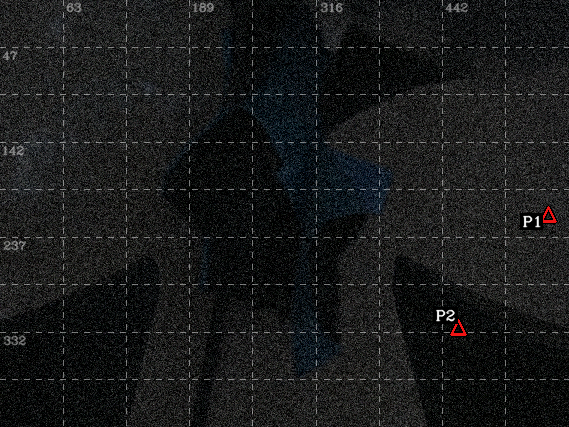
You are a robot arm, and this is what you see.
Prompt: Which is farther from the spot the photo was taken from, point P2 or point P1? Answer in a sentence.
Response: Point P1 is further away.

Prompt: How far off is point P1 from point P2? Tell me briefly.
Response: Somewhere around 27.0 centimeters.

